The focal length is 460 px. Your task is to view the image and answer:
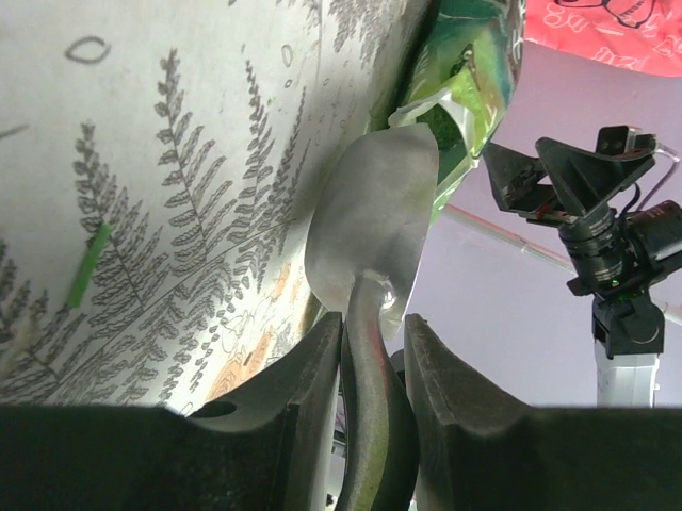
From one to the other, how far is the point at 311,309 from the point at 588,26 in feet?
2.089

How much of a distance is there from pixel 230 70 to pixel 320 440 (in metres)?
0.076

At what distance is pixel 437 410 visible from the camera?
0.071 meters

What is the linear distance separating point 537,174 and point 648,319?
199 mm

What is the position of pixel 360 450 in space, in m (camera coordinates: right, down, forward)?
(0.004, 0.042, 0.098)

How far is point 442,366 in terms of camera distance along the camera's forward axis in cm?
9.5

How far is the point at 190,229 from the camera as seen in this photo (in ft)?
0.339

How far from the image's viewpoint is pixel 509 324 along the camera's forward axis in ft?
2.808

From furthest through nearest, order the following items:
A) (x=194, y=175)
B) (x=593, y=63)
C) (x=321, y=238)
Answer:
1. (x=593, y=63)
2. (x=321, y=238)
3. (x=194, y=175)

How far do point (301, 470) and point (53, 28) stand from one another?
6.6 centimetres

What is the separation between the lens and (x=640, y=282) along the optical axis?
470 millimetres

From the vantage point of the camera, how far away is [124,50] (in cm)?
6.5

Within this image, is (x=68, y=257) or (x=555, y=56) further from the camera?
(x=555, y=56)

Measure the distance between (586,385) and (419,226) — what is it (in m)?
0.859

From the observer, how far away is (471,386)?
0.272 feet

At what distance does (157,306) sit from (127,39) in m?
0.056

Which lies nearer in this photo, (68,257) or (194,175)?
(68,257)

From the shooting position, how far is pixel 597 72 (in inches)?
29.42

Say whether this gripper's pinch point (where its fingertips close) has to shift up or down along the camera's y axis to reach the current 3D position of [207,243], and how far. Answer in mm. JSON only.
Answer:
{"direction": "up", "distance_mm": 23}

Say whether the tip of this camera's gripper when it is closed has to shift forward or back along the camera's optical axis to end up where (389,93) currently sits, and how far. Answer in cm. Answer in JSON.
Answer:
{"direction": "forward", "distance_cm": 16.2}

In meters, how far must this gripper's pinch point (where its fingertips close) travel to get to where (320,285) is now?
0.025

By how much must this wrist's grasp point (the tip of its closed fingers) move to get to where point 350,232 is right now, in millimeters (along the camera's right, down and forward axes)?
(-8, -28, 8)

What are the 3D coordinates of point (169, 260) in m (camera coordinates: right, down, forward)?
(-0.036, 0.001, 0.100)

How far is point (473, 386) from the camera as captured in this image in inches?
3.26

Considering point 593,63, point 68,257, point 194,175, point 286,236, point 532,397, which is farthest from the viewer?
point 532,397

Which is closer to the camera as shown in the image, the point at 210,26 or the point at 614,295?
the point at 210,26

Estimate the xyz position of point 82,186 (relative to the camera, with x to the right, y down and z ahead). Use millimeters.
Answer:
(-36, -10, 67)
